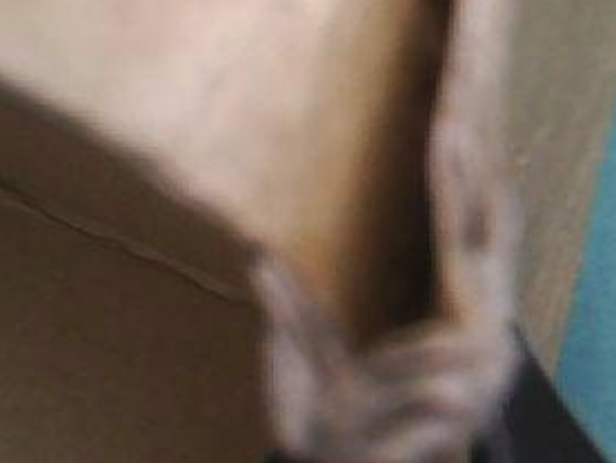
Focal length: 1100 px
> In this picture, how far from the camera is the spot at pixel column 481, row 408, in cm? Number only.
9.9
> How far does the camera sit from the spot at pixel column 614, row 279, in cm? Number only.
24.2
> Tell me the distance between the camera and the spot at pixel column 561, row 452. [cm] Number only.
9.1
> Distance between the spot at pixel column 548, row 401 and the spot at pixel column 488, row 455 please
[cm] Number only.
1.0
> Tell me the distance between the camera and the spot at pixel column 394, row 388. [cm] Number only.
10.2
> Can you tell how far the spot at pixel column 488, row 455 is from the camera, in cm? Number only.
9.2
